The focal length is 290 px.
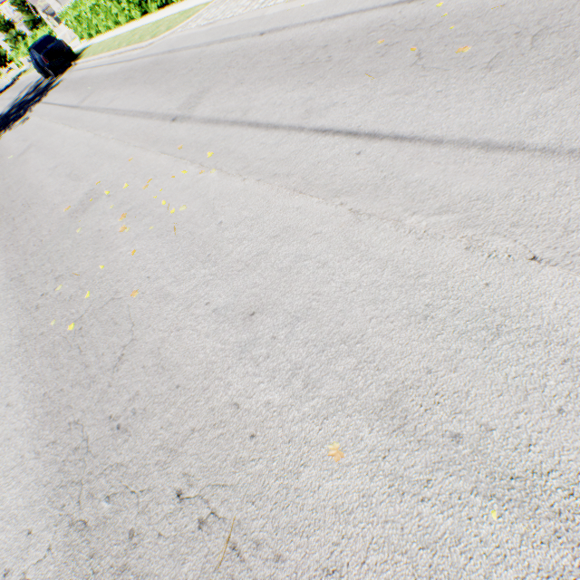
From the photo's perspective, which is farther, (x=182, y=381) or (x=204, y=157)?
(x=204, y=157)

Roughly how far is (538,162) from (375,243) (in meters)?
1.24

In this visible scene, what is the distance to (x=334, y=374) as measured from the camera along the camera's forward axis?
6.14ft

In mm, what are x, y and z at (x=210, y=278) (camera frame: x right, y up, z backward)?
(-772, 110, -2822)

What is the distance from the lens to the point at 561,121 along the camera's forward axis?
216 centimetres

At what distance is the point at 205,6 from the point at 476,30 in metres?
10.6

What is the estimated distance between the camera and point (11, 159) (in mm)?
10375

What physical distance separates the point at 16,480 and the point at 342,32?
22.2 feet

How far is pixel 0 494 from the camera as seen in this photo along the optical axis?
98.1 inches

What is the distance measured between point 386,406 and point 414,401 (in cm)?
16

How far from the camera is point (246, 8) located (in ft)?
25.0

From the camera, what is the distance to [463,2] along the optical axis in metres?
3.55

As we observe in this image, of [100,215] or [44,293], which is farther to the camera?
[100,215]

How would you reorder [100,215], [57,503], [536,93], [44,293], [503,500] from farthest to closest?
1. [100,215]
2. [44,293]
3. [536,93]
4. [57,503]
5. [503,500]

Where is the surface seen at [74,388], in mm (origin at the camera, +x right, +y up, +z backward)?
(-2079, -950, -2801)

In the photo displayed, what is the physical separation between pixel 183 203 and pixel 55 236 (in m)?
2.89

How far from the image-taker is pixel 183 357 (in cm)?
245

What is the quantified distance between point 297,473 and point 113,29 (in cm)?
2611

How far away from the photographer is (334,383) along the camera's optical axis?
1.84 m

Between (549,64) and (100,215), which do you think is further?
(100,215)

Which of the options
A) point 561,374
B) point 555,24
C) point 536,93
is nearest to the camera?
point 561,374

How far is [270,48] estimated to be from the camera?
544 centimetres

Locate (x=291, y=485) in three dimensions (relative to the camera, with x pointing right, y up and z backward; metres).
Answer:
(0.01, -1.11, -1.65)
